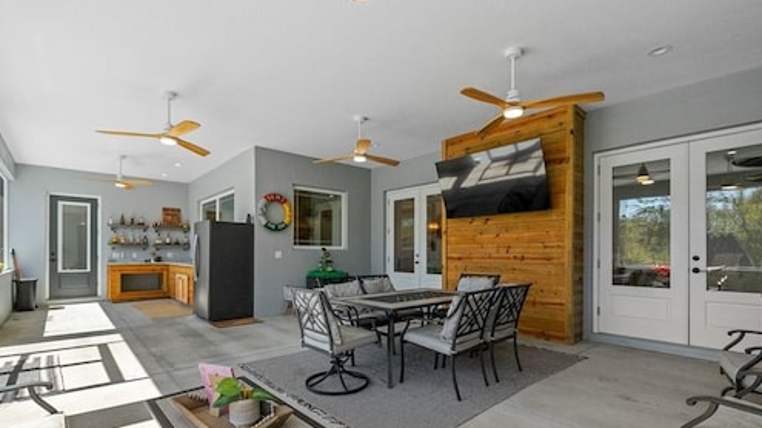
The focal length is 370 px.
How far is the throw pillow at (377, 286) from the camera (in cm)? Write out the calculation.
Opposite edges: (361, 286), (392, 283)
Real size ≈ 38.0 cm
Apparent size = √((392 − 361)² + (286 − 283)²) = 31 px
Distance from the camera = focal length × real size ÷ apparent size = 370 × 38.0 ÷ 31 = 453.5 cm
